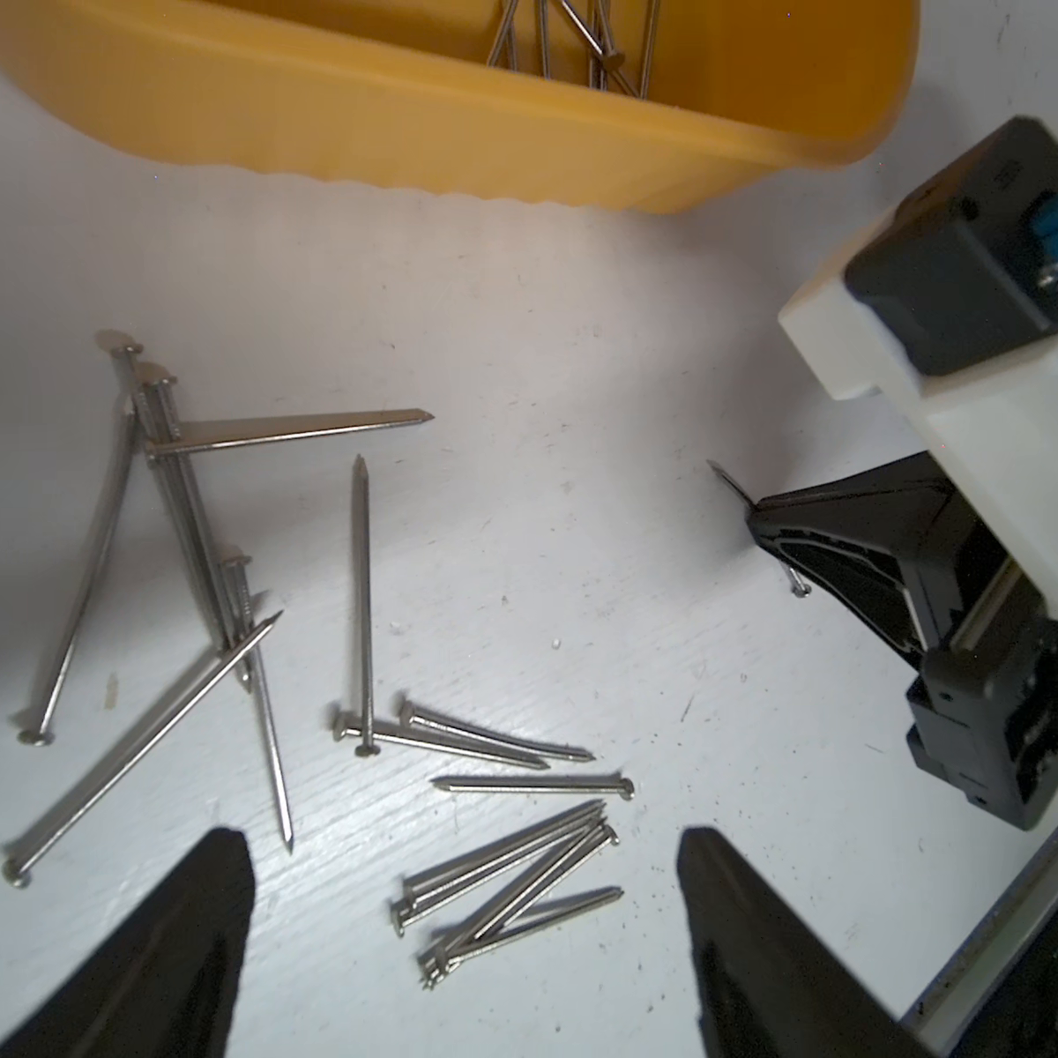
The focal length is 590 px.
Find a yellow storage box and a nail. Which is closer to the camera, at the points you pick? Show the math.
Yellow storage box: pixel (335, 90), depth ≈ 10.0 cm
Nail: pixel (465, 784), depth ≈ 17.8 cm
Compare the depths: 10.0 < 17.8
Closer to the camera: yellow storage box
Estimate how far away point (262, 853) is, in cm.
15.3
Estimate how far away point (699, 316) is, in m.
0.220
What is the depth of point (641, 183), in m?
0.165
